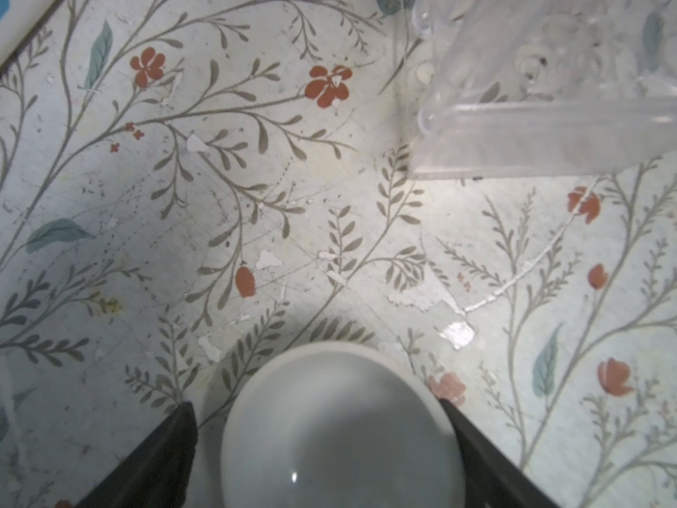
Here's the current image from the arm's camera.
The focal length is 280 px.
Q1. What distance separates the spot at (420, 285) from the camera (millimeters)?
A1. Roughly 107 millimeters.

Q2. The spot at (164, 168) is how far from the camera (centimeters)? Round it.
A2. Around 11 centimeters.

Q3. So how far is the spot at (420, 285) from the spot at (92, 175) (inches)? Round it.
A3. Roughly 5 inches in a straight line.

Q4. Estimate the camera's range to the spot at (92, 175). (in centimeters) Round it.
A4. 11 centimeters.

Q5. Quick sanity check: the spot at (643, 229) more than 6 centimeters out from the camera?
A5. yes

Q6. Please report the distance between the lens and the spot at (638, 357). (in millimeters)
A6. The spot at (638, 357) sits about 108 millimeters away.

